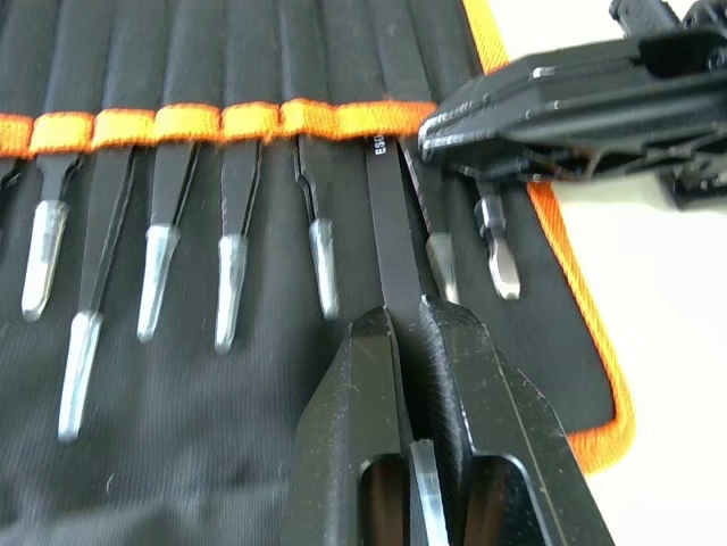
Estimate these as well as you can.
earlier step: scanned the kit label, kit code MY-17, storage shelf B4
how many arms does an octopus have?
an octopus has eight arms.
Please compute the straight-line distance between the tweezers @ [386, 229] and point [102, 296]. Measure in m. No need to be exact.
0.07 m
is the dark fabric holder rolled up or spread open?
spread open
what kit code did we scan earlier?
MY-17
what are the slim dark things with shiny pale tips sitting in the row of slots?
slim hand tools, they look like tweezers
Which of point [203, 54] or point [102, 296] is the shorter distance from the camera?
Closer: point [102, 296]
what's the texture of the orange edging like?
woven and ribbed
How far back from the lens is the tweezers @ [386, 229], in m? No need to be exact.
It's 0.11 m away.
